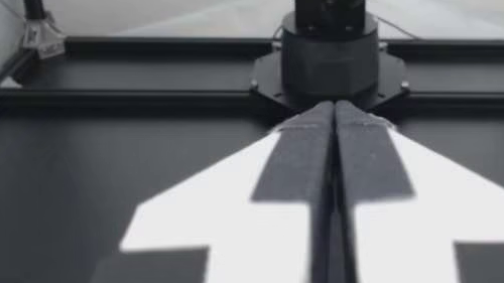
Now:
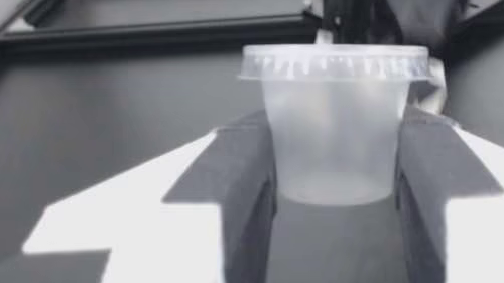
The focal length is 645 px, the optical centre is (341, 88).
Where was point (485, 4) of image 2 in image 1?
[390, 94]
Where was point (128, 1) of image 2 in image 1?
[100, 67]
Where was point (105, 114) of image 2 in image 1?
[88, 162]
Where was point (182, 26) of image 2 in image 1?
[151, 94]
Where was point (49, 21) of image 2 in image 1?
[30, 80]
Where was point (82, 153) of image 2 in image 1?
[72, 192]
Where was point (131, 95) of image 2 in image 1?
[109, 148]
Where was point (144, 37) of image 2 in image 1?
[118, 101]
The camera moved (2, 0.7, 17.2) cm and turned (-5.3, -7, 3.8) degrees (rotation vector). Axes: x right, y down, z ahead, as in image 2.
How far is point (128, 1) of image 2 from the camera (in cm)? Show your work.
Match in image 1: (100, 67)
Lens distortion: small
Without the rotation = (100, 67) rotated by (5.3, 7, -3.8) degrees = (182, 22)
Shift in x = 182 − 128 = 54 px
Pixels from centre = 182 − 341 = -159 px
Depth = (focal length × move right − pixels from centre × move ahead) / shift = (645 × 2 − (-159) × 17.2) / 54 = (1290 − (-2734.8)) / 54 = 4024.8 / 54 = 74.5 cm
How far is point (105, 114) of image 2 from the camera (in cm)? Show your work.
Match in image 1: (88, 162)
Lens distortion: small
Without the rotation = (88, 162) rotated by (5.3, 7, -3.8) degrees = (180, 114)
Shift in x = 180 − 105 = 75 px
Pixels from centre = 180 − 341 = -161 px
Depth = (focal length × move right − pixels from centre × move ahead) / shift = (645 × 2 − (-161) × 17.2) / 75 = (1290 − (-2769.2)) / 75 = 4059.2 / 75 = 54.1 cm
